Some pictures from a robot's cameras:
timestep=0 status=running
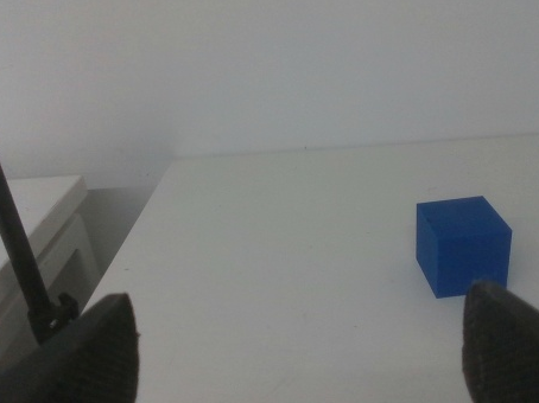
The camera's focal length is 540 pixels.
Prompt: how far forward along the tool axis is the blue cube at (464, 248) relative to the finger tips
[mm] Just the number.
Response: 227

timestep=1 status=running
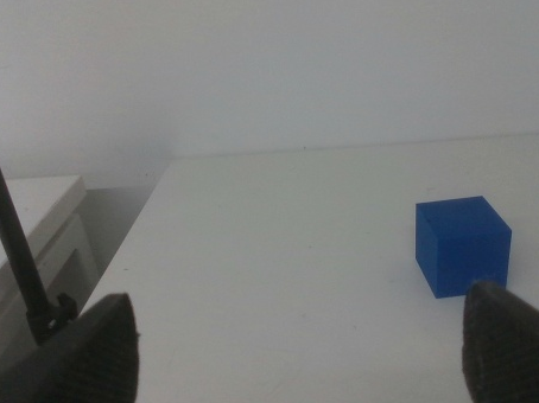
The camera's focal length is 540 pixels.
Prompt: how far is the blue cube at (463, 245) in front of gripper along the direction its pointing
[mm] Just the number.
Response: 226

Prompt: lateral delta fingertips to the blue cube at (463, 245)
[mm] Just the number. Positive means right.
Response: 115

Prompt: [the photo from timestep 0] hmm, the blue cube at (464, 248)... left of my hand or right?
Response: right

